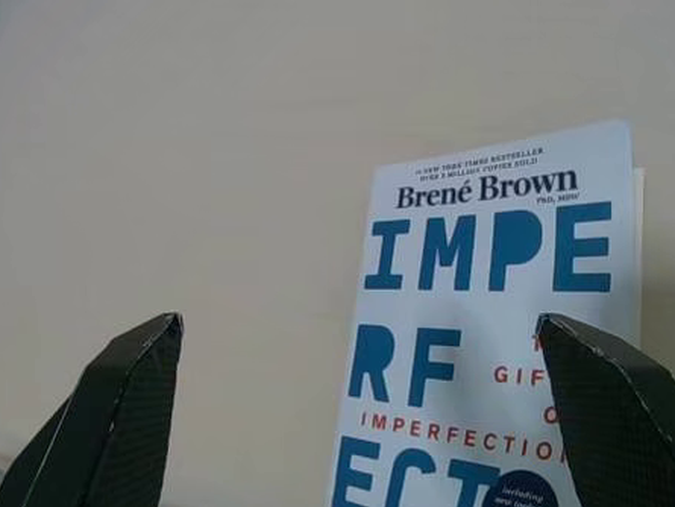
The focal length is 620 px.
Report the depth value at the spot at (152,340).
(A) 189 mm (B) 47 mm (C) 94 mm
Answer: C
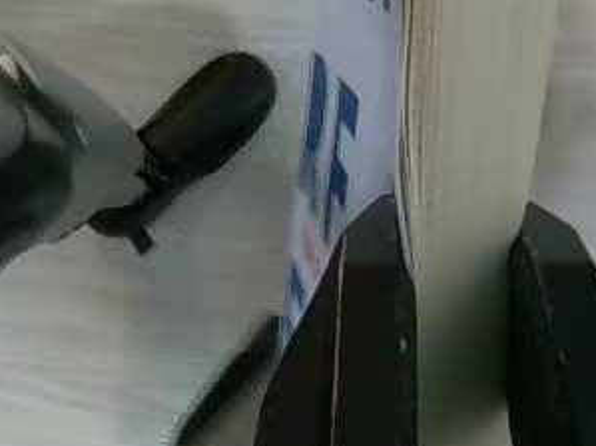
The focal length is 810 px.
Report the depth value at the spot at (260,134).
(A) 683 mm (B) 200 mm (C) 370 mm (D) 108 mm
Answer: A
